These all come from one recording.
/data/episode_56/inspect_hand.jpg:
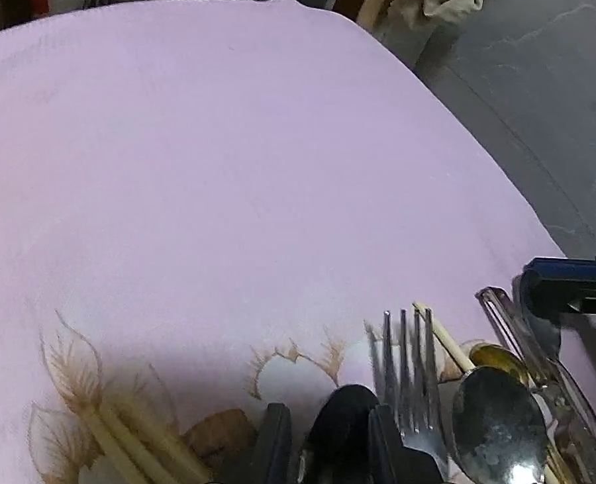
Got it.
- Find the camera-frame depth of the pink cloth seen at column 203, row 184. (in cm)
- 16.5 centimetres
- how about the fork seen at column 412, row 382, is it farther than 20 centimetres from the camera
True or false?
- false
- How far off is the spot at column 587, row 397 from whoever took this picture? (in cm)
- 15.9 centimetres
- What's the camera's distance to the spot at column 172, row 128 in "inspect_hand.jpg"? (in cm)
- 17.9 centimetres
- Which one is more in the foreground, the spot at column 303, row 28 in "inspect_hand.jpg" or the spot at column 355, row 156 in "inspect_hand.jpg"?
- the spot at column 355, row 156 in "inspect_hand.jpg"
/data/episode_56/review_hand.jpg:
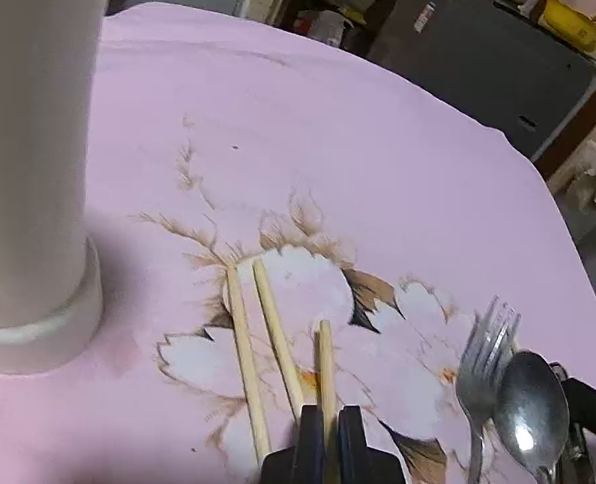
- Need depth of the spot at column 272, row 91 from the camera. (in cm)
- 26.0 centimetres
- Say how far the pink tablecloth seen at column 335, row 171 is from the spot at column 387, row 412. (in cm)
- 14.0 centimetres
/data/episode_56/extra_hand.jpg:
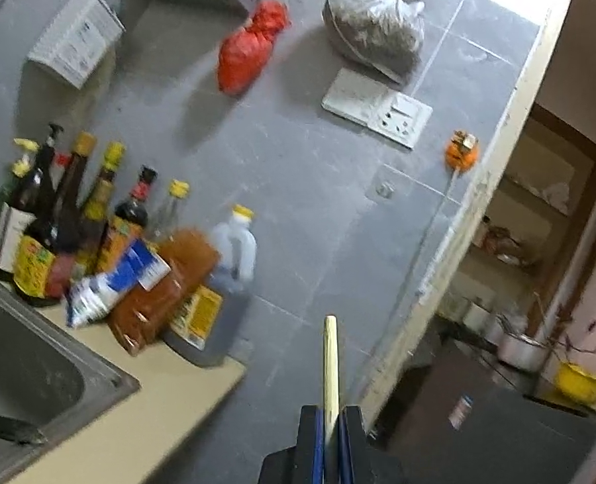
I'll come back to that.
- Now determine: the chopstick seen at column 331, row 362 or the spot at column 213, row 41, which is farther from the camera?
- the spot at column 213, row 41
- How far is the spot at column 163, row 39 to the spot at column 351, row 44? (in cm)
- 39.1 centimetres
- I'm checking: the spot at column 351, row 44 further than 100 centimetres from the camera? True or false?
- false
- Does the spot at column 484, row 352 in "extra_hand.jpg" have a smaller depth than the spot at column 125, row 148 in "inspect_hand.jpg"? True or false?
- false
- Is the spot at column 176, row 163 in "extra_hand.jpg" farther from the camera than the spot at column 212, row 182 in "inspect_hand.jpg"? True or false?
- true
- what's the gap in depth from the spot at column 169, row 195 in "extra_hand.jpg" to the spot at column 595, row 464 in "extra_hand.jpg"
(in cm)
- 19.0 centimetres
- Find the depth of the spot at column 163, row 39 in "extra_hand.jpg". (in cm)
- 73.7 centimetres
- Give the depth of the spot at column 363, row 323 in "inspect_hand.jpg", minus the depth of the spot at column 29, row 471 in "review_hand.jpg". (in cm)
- 6.0 centimetres
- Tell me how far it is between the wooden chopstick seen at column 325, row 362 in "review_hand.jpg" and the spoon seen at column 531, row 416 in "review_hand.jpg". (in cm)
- 9.9 centimetres
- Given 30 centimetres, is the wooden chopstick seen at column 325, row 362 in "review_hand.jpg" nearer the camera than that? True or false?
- true
